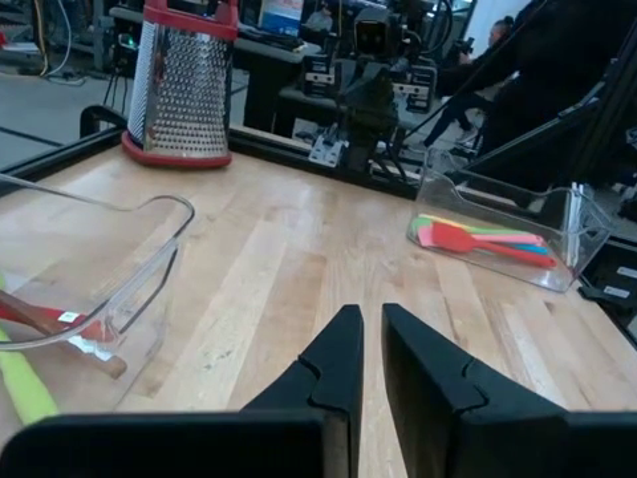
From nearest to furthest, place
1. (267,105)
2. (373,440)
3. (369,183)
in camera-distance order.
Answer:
(373,440), (369,183), (267,105)

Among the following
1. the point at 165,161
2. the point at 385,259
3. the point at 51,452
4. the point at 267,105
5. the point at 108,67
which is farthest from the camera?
the point at 108,67

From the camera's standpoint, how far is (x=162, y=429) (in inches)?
1.39

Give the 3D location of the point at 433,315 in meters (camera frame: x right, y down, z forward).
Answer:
(0.121, 0.080, 0.448)

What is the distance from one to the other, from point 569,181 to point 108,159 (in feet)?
2.382

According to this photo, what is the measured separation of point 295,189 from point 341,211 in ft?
0.287

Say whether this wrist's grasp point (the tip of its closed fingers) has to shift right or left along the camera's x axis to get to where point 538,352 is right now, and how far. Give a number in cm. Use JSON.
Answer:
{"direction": "right", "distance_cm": 21.2}

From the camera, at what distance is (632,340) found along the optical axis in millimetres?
500

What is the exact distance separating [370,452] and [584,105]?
0.645 metres

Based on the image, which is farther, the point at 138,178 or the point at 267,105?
the point at 267,105

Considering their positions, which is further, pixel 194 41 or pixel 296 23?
pixel 296 23

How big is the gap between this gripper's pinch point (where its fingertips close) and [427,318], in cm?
35.2

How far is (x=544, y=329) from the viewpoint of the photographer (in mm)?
474

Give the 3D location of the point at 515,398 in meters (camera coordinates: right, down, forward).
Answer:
(0.028, 0.023, 0.059)

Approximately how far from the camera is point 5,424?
0.799ft

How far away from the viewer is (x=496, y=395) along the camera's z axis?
0.199 feet

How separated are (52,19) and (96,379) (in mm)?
5139

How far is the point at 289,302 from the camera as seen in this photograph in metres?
0.411

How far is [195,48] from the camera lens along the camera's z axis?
0.569 meters

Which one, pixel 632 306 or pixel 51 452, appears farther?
pixel 632 306

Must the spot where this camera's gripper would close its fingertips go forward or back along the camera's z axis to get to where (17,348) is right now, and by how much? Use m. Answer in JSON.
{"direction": "forward", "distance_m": 0.166}

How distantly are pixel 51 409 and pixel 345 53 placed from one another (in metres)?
0.521

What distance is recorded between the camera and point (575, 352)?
448 mm

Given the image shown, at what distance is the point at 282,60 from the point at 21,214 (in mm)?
744

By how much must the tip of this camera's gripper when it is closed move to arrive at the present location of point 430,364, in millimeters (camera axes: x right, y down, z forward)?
(6, 1, -38)

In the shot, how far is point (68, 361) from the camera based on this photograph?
11.38 inches

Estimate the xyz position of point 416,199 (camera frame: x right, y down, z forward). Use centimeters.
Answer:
(16.9, -6.7, 74.0)
